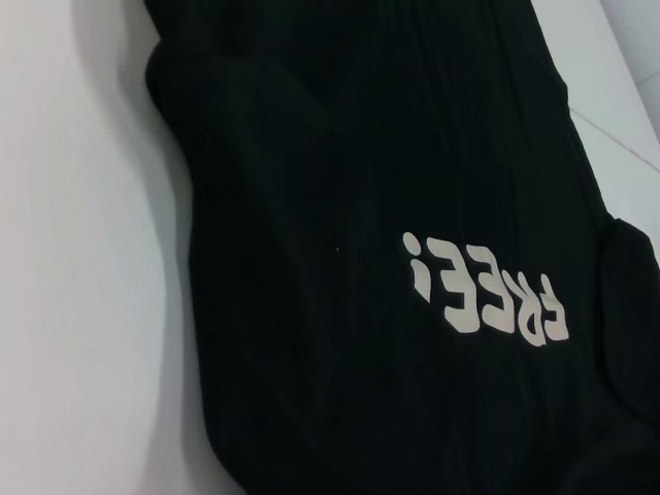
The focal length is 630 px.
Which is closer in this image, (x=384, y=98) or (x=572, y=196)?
(x=384, y=98)

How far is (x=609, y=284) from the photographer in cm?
48.5

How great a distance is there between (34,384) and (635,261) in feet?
1.592

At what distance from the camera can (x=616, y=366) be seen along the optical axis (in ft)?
1.440

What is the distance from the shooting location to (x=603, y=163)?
2.092ft

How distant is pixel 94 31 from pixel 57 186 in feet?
0.224

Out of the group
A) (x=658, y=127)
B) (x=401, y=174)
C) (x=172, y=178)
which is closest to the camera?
(x=172, y=178)

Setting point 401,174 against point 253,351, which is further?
point 401,174

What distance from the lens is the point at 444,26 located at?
0.456 meters

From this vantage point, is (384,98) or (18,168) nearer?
(18,168)

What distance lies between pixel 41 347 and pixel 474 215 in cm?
27.4

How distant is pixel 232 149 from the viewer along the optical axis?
21.8cm

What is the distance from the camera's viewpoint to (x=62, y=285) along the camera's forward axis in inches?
7.15

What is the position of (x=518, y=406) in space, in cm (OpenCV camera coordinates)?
(10.2, 8.1, 33.0)

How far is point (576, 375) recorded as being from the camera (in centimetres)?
39.4

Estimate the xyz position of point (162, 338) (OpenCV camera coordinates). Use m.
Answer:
(-0.050, 0.028, 0.198)

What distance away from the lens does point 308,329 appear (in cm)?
21.6

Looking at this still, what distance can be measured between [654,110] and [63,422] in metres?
0.950

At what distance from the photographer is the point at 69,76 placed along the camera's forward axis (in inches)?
8.33

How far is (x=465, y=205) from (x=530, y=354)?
9.4 cm

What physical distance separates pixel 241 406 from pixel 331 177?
0.386ft

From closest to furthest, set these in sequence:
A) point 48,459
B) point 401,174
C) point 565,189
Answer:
1. point 48,459
2. point 401,174
3. point 565,189

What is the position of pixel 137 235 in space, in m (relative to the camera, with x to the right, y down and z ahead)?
(-0.060, -0.005, 0.206)
